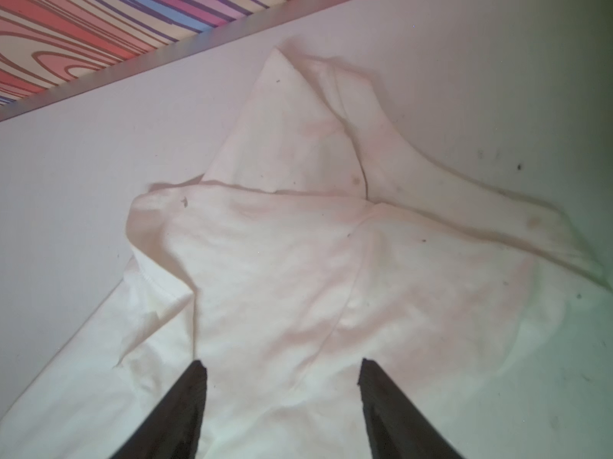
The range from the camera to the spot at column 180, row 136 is 222 millimetres.
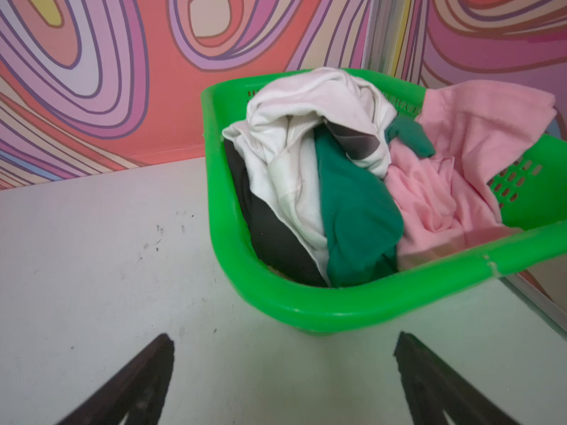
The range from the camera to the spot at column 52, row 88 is 329 millimetres.
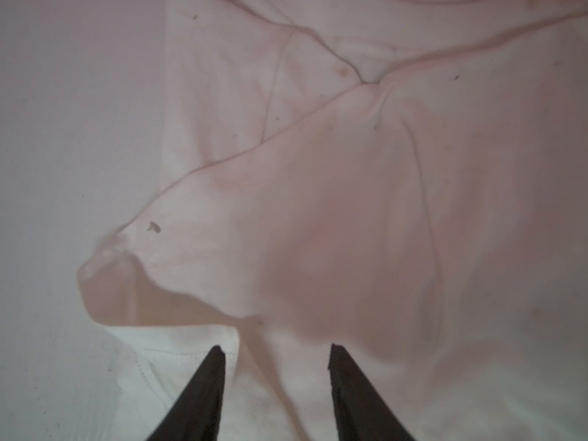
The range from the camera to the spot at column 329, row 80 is 147 millimetres.
